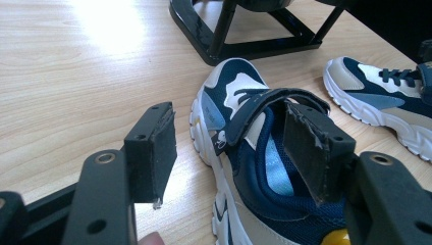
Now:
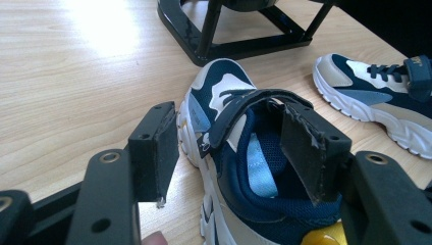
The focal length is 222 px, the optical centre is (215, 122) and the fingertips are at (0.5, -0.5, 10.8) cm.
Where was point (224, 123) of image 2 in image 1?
[241, 121]
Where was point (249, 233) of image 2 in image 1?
[266, 232]
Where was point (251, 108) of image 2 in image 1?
[269, 107]
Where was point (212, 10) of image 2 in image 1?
[226, 10]
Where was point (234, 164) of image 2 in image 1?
[253, 162]
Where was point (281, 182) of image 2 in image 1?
[297, 181]
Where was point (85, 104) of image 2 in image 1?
[98, 99]
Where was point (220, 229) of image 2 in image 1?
[235, 227]
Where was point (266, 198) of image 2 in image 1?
[287, 196]
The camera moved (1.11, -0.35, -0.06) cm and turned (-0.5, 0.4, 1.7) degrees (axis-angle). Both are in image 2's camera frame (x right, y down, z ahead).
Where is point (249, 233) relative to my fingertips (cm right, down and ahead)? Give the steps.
Match in image 1: (266, 232)
Lens distortion: small
Without the rotation = (266, 232) rotated by (0.5, -0.4, -1.7) degrees = (267, 228)
Disparity in x = 267 − 249 = 18 px
Pixels from centre = 267 − 215 = 52 px
Depth = (focal length × move right − pixels from centre × move ahead) ÷ disparity = (222 × 1.11 − 52 × (-0.06)) ÷ 18 = (246.42 − (-3.12)) ÷ 18 = 249.54 ÷ 18 = 13.9 cm
Right of the camera = (x − centre x) × depth ÷ focal length = (249 − 215) × 13.9 ÷ 222 = 2.1 cm
Down from the camera = (y − centre y) × depth ÷ focal length = (233 − 122) × 13.9 ÷ 222 = 7.0 cm
Offset = (right, down, depth) − fingertips = (2.1, 7.0, 13.9) − (0.5, -0.5, 10.8) = (1.6, 7.5, 3.1) cm
Is that point where the fingertips would close? no
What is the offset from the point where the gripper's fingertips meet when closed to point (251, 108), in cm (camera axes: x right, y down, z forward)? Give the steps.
Match in image 1: (269, 107)
Lens distortion: small
Without the rotation = (269, 107) rotated by (0.5, -0.4, -1.7) degrees = (267, 104)
Disparity in x = 267 − 251 = 16 px
Pixels from centre = 267 − 215 = 52 px
Depth = (focal length × move right − pixels from centre × move ahead) ÷ disparity = (222 × 1.11 − 52 × (-0.06)) ÷ 16 = (246.42 − (-3.12)) ÷ 16 = 249.54 ÷ 16 = 15.6 cm
Right of the camera = (x − centre x) × depth ÷ focal length = (251 − 215) × 15.6 ÷ 222 = 2.5 cm
Down from the camera = (y − centre y) × depth ÷ focal length = (108 − 122) × 15.6 ÷ 222 = -1.0 cm
Offset = (right, down, depth) − fingertips = (2.5, -1.0, 15.6) − (0.5, -0.5, 10.8) = (2.0, -0.5, 4.8) cm
Is that point where the fingertips would close? no
